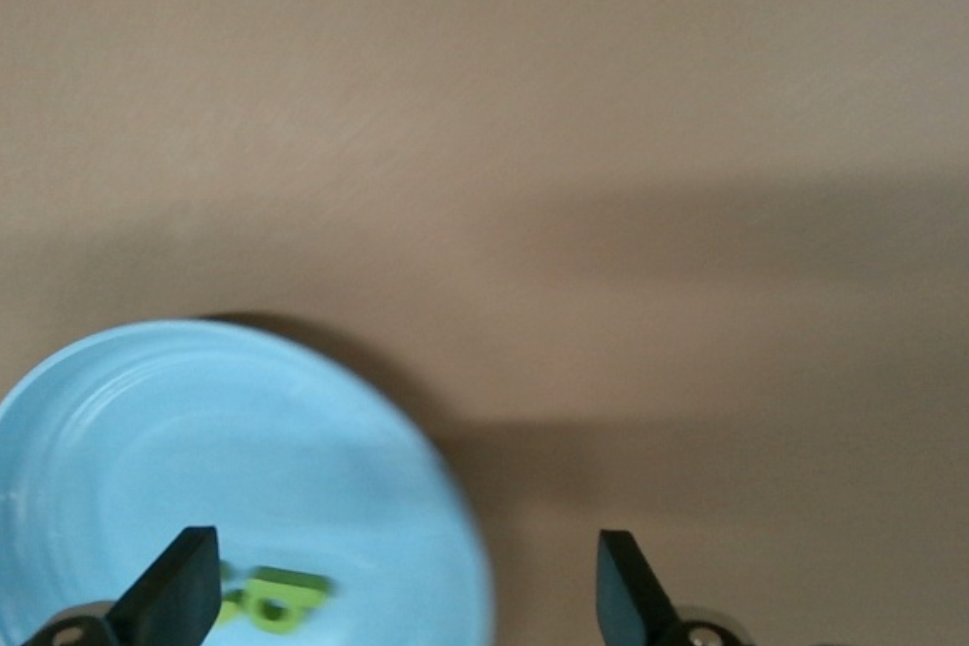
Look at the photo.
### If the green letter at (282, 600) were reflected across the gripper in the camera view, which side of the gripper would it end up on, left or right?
right

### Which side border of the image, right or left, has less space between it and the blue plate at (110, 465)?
left

